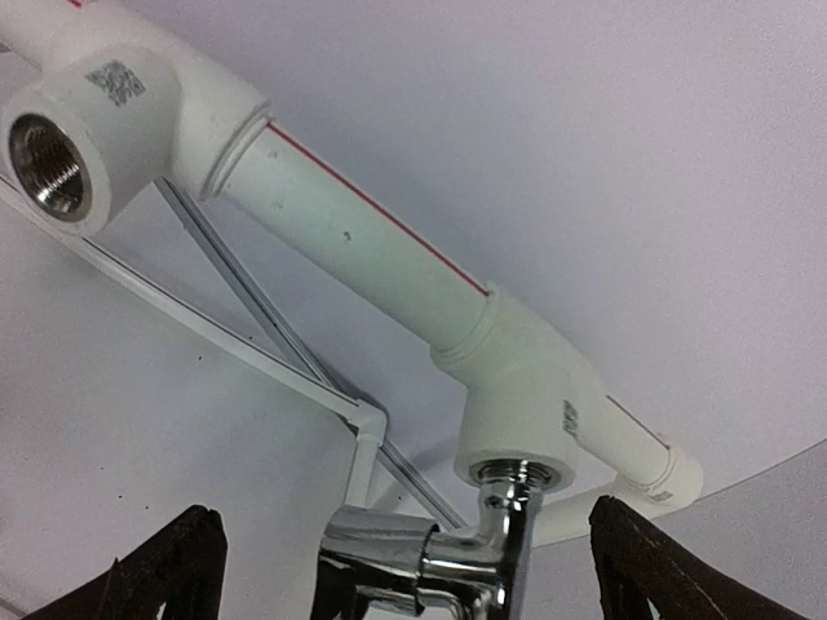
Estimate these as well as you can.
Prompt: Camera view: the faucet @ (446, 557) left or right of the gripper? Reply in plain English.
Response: Right, no doubt.

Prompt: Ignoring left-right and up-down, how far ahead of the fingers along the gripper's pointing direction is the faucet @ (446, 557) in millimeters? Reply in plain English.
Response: Roughly 14 millimetres.

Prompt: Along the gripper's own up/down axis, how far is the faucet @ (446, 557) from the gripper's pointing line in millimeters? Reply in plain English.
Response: About 33 millimetres down.

